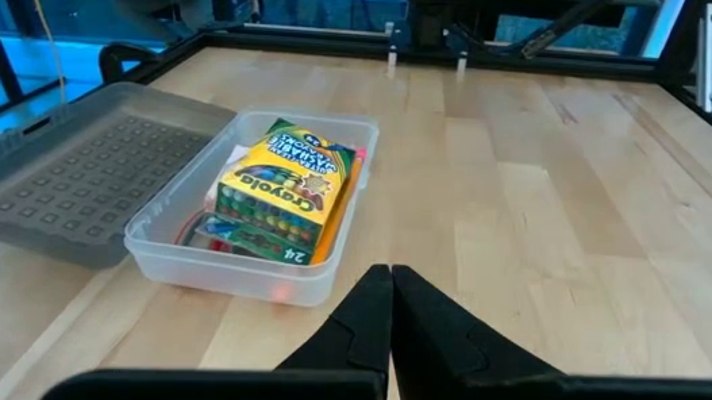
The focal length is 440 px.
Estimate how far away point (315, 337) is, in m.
0.069
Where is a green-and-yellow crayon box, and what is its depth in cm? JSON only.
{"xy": [281, 184], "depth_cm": 29.0}
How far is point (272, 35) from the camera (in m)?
0.758
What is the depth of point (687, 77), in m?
0.639
